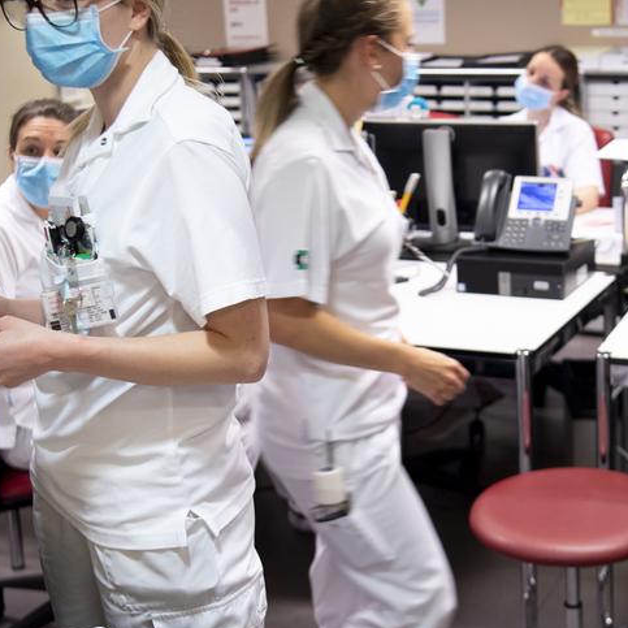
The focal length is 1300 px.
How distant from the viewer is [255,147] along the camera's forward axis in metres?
2.23

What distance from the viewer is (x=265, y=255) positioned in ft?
6.90

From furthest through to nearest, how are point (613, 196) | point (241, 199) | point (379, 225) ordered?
point (613, 196) → point (379, 225) → point (241, 199)

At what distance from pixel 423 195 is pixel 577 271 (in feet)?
2.32

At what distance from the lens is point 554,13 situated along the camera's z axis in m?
5.97

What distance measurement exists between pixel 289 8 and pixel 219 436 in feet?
17.3

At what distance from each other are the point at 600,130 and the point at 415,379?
9.65 ft

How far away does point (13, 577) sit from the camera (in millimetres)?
3234

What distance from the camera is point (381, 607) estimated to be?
86.9 inches

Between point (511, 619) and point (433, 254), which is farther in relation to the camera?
point (433, 254)

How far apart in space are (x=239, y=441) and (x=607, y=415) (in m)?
1.42

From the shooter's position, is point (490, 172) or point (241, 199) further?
point (490, 172)

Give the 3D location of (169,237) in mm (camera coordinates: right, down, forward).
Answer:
(-170, -90, 1519)

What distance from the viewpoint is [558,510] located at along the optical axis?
2617mm

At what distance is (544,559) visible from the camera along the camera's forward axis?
2471 mm

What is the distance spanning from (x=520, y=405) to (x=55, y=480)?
1.56 metres

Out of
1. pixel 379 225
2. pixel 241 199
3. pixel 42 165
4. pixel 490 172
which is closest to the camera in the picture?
pixel 241 199

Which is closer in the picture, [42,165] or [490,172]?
[42,165]

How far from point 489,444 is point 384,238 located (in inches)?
85.5

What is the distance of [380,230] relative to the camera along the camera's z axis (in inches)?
85.5

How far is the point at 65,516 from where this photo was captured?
1657 mm

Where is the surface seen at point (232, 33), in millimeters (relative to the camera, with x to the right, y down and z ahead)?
(-432, -1480, 6805)

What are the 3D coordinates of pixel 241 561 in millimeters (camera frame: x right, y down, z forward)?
(-92, 313, 1644)
